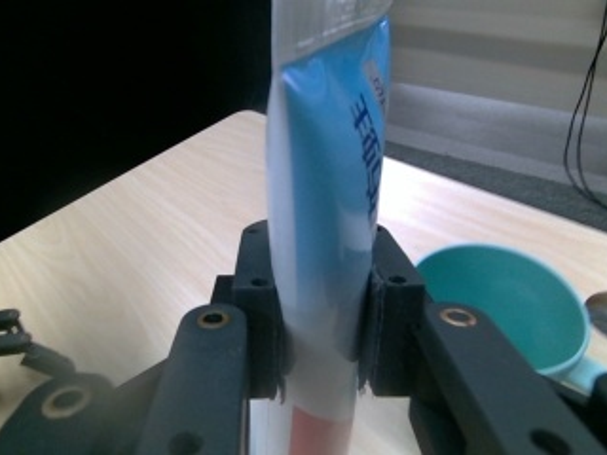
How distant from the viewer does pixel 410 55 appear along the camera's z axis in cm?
154.1

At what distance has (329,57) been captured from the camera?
2.42 inches

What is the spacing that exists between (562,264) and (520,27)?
1.180 meters

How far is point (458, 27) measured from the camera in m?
1.375

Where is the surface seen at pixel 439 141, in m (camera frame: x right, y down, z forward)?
(0.547, -0.351, 1.717)

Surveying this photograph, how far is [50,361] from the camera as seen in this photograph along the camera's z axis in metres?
0.311

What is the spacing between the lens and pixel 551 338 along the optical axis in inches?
9.18

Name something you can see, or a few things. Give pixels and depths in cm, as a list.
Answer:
- cup (507, 302): 25.8 cm

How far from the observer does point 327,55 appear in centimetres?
6.1

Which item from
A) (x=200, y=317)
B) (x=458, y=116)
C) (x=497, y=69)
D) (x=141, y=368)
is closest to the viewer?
(x=200, y=317)

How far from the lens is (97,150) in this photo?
1.136 m

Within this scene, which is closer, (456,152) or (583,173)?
(583,173)

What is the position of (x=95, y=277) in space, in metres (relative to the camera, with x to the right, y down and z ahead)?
(-0.219, 0.053, 0.418)

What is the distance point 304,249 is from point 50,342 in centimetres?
38.7

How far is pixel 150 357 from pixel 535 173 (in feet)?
4.998

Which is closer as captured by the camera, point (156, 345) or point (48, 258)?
point (156, 345)

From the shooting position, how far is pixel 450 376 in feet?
0.206

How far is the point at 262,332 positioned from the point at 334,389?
0.021m
